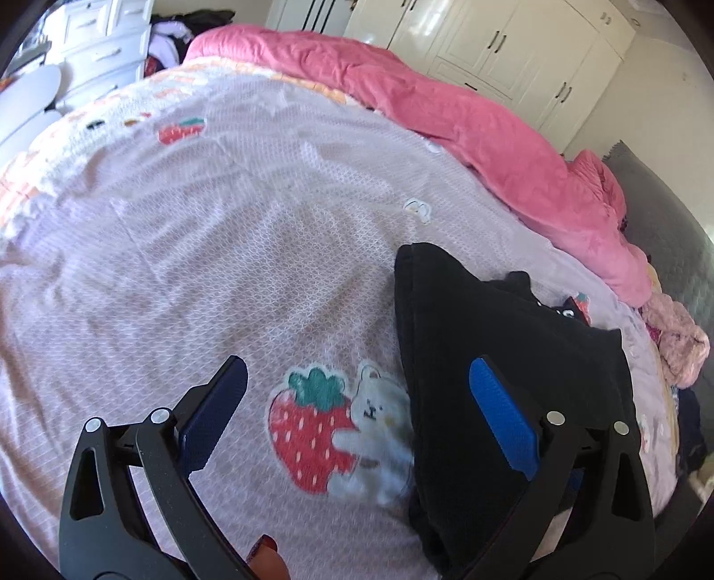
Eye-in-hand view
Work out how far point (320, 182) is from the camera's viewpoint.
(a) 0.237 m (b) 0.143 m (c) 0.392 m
a
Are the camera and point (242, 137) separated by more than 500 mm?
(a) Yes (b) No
b
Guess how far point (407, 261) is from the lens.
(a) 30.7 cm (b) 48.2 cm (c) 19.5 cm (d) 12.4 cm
c
